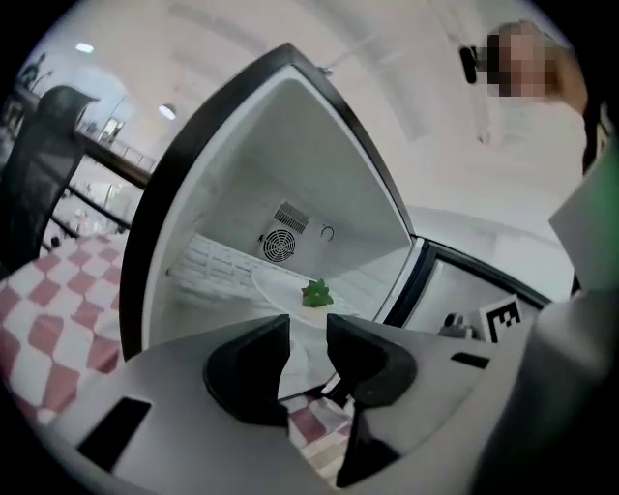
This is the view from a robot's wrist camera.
- What's the fan vent's width, in cm?
- roughly 7.8 cm
- Say the depth of the fan vent. [cm]
- About 33.5 cm from the camera.
